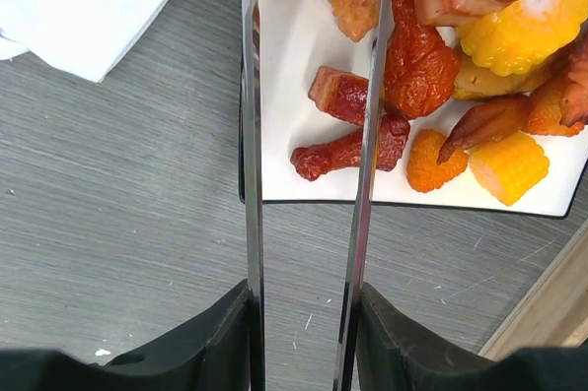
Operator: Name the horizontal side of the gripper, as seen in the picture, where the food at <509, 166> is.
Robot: right
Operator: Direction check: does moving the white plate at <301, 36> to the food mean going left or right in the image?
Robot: right
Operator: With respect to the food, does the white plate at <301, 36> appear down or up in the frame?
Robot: up
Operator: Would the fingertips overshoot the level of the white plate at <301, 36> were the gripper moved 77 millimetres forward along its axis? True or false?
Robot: false
